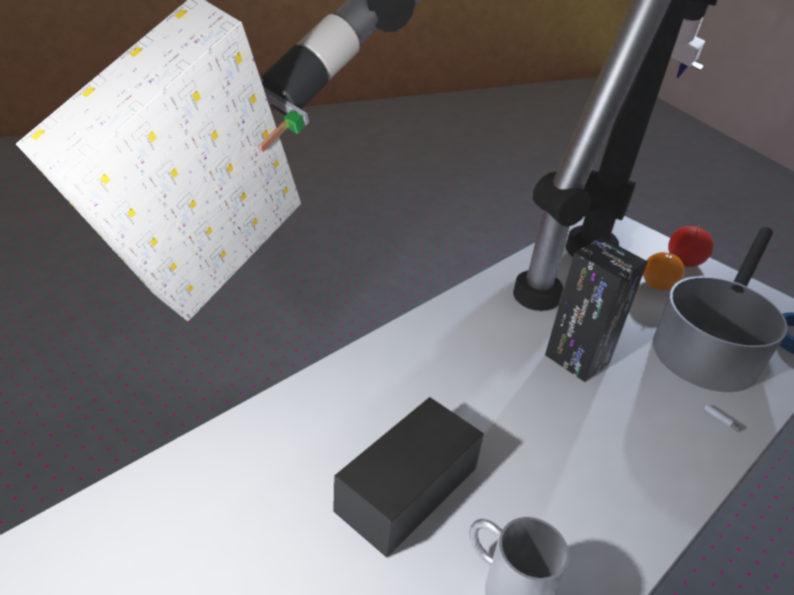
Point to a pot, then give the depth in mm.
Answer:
(725, 321), 1109 mm

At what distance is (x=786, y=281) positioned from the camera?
2.71 metres

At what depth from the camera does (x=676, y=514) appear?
827 mm

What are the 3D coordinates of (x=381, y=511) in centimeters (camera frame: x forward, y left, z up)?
(71.6, 1.7, -23.1)

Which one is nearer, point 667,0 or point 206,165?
point 206,165

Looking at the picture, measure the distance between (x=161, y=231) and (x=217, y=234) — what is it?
9.1 centimetres

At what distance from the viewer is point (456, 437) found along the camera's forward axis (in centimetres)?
80.4

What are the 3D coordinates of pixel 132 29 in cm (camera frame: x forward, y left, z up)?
(313.6, 124.9, 126.8)

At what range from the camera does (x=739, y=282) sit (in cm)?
107.3

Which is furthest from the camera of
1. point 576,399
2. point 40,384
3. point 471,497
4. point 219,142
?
point 40,384

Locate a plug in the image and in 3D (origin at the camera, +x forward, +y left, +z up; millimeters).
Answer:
(723, 417), at (952, -467, -173)

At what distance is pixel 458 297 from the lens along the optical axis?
3.748 ft

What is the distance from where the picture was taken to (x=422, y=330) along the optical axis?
1066 mm

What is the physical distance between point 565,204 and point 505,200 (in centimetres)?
210.1

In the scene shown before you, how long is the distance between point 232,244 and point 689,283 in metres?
0.73

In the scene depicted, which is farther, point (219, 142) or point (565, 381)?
point (565, 381)

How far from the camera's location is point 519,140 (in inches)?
141.65

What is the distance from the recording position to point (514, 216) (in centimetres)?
295.3

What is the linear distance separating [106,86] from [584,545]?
0.70m
